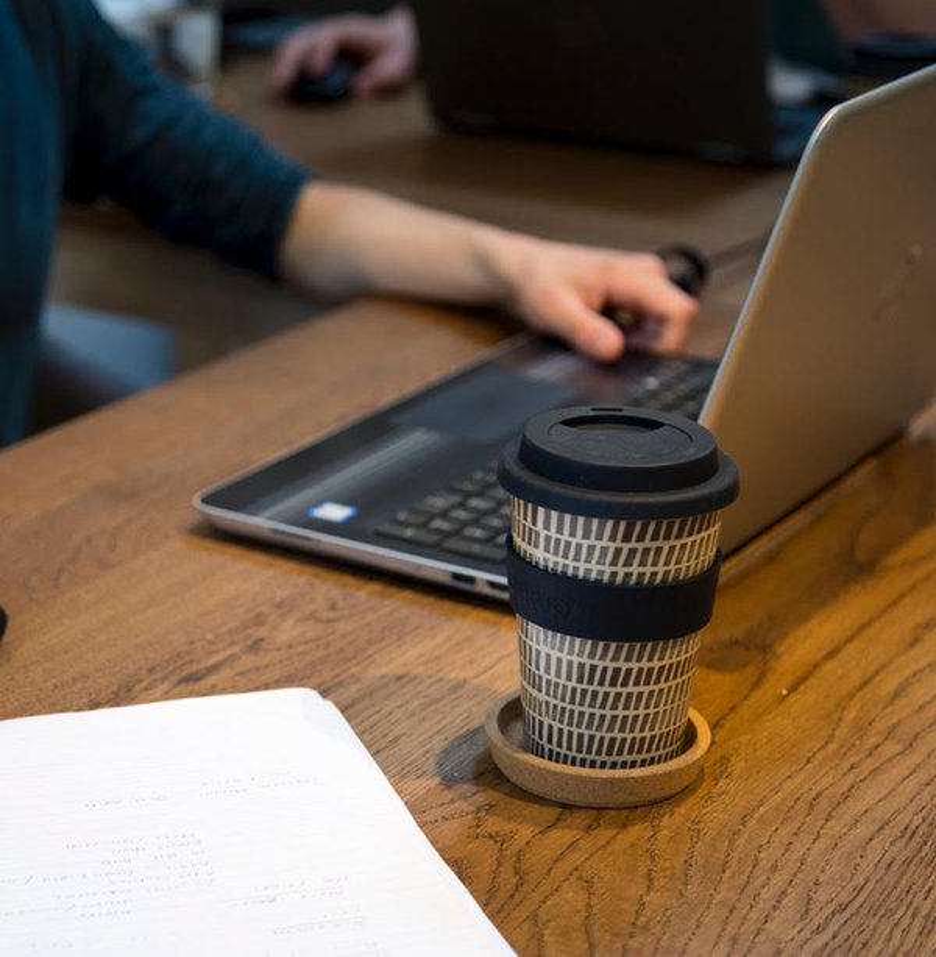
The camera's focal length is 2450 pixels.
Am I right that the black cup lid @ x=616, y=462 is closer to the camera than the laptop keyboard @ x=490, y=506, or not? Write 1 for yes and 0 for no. 1
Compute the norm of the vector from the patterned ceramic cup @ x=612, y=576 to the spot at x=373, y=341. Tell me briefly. approx 26.4 in
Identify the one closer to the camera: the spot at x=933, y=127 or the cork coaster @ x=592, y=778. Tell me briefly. The cork coaster @ x=592, y=778.
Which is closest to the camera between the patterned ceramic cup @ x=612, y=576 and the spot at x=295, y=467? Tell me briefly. The closer one is the patterned ceramic cup @ x=612, y=576.
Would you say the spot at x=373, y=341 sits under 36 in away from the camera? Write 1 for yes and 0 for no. 0
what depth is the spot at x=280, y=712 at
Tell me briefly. 42.6 in from the camera.
